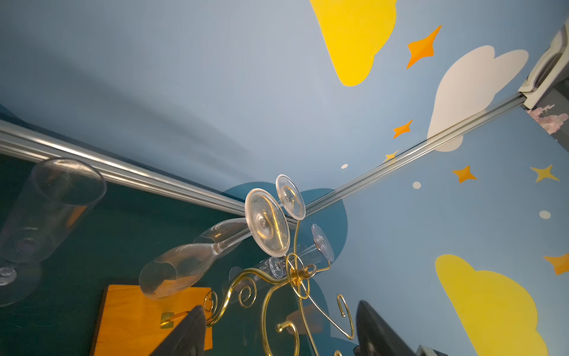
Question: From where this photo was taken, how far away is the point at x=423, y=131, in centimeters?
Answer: 61.0 cm

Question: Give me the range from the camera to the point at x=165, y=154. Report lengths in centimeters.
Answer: 42.5 cm

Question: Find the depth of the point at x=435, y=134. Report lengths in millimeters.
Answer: 649 mm

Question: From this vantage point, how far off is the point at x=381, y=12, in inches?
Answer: 11.6 in

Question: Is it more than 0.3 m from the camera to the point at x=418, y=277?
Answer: yes

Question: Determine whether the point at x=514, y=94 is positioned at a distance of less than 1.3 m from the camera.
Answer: yes

